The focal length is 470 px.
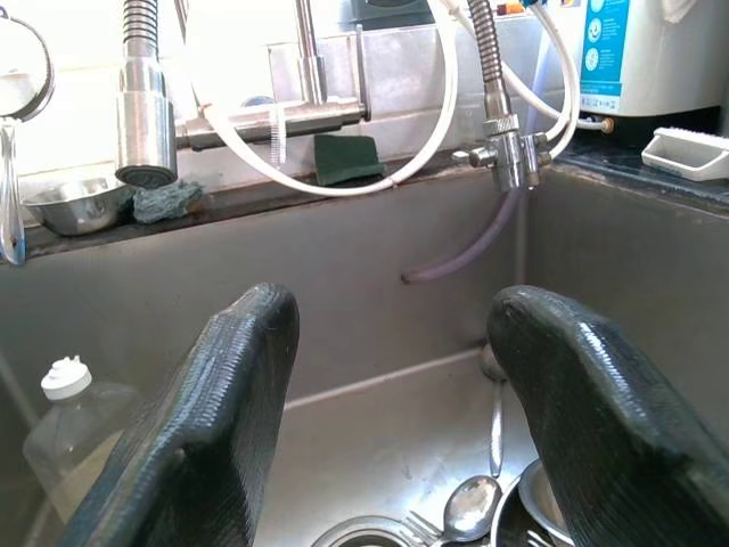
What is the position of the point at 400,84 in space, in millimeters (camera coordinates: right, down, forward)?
(36, -178, 452)

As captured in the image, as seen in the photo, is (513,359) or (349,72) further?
(349,72)

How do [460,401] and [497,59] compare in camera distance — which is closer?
[497,59]

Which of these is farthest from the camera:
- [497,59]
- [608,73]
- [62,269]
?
[608,73]

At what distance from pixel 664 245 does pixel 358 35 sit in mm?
300

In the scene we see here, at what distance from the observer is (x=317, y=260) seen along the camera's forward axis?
1.405 feet

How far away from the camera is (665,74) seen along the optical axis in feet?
1.25

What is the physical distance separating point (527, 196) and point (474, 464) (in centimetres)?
26.0

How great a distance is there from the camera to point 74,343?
15.39 inches

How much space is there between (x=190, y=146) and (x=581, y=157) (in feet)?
1.12

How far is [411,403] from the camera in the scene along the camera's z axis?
472 millimetres

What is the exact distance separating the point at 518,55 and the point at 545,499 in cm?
40.4

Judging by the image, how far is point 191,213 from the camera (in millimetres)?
398

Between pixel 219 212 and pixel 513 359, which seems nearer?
pixel 513 359

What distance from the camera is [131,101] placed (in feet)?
0.59

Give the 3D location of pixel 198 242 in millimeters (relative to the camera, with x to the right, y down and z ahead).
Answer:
(-142, -19, 391)

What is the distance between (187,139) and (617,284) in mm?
373

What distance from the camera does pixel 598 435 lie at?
0.06m

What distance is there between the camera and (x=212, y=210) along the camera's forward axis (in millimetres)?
405

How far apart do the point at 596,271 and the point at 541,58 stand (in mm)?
229

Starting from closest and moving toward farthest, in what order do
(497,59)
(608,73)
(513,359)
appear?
(513,359)
(497,59)
(608,73)

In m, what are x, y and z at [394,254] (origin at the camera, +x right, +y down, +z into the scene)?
(0.030, -0.010, 0.449)

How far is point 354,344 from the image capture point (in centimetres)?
47.3
